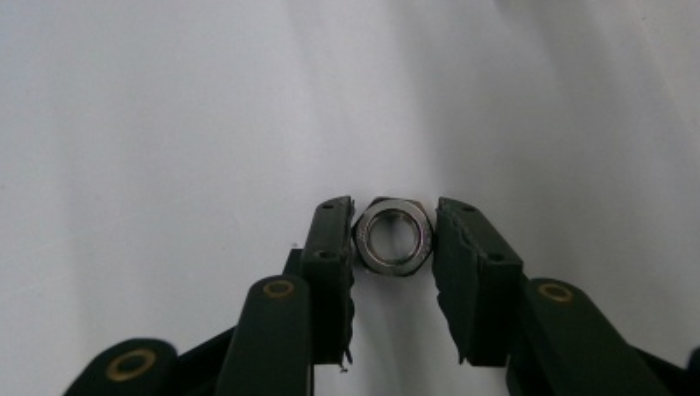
### What depth would a depth sensor at the camera report for the steel hex nut at pixel (392, 235)? Measure in mm.
97 mm

### Please report the distance between the lens and the point at (530, 254). Measure in mm.
110 mm

### From where this photo was taken, how far away is the point at (397, 304)? Measure in mm.
112 mm

### Compute the depth of the point at (635, 289) in camera coordinates. Measure in mm.
106 mm

### What's the z-distance of the point at (265, 232) from the camera? Measure in mm.
119 mm

